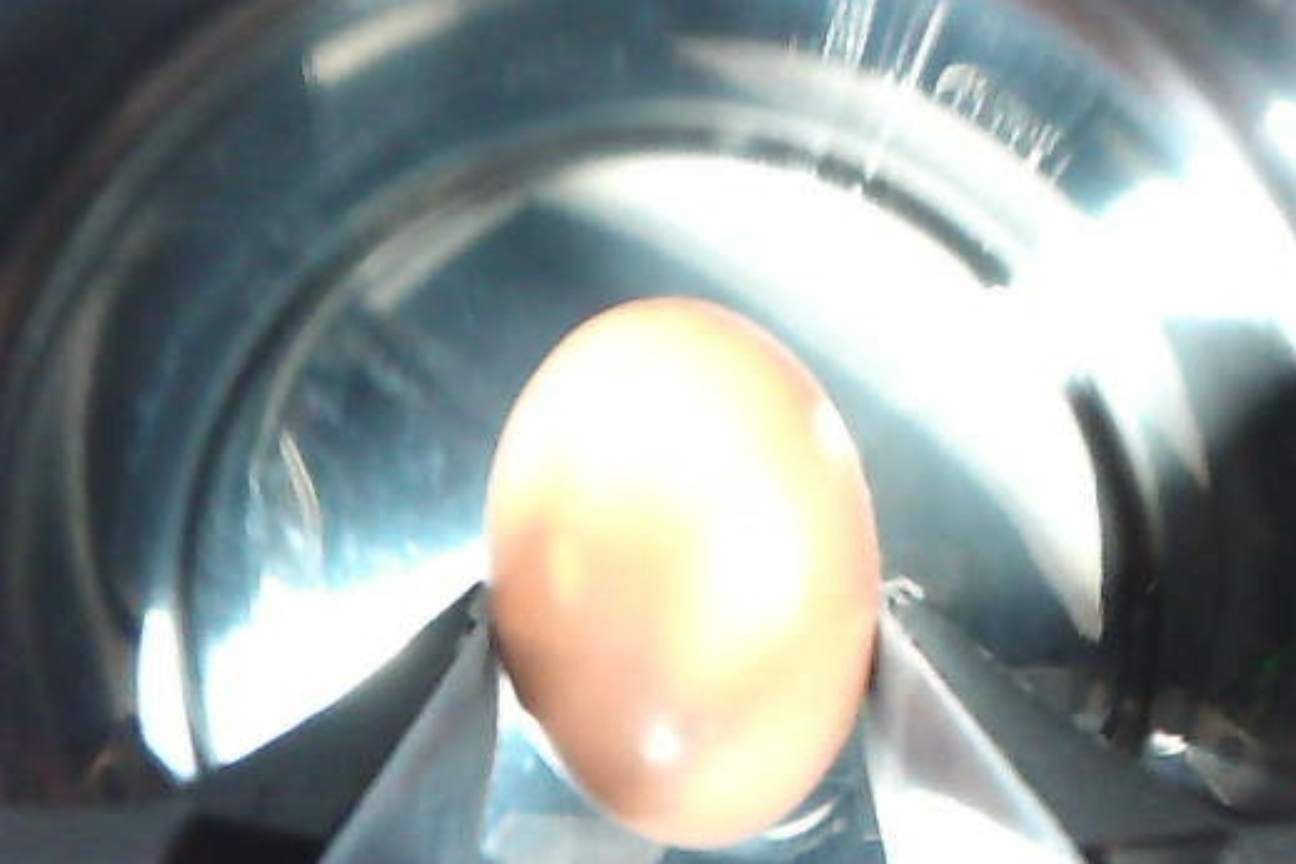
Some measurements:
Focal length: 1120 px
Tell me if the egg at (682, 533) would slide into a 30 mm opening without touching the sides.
No
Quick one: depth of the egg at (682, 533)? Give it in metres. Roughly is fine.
Its depth is about 0.11 m.
